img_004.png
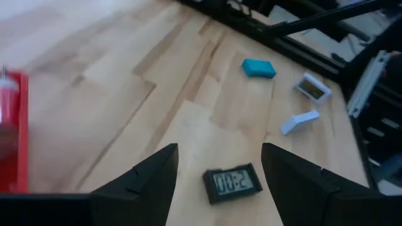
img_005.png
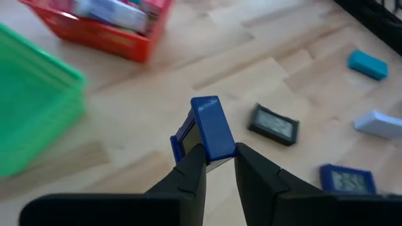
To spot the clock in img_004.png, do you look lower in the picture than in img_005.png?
yes
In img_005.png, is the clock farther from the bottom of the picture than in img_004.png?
yes
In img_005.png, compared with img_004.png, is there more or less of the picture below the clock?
more
